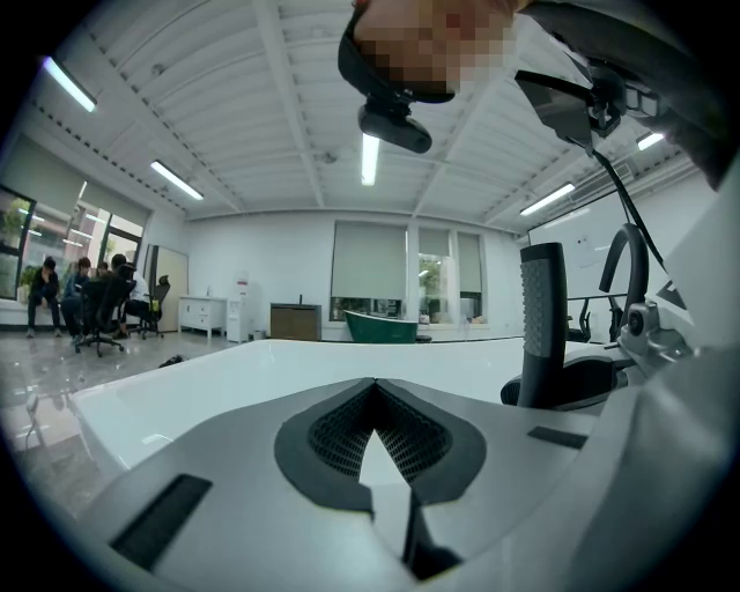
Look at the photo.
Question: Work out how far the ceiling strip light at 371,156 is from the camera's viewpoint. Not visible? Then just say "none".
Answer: The camera is 5.9 ft from the ceiling strip light at 371,156.

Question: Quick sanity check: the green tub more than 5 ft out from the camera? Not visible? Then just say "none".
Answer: Yes.

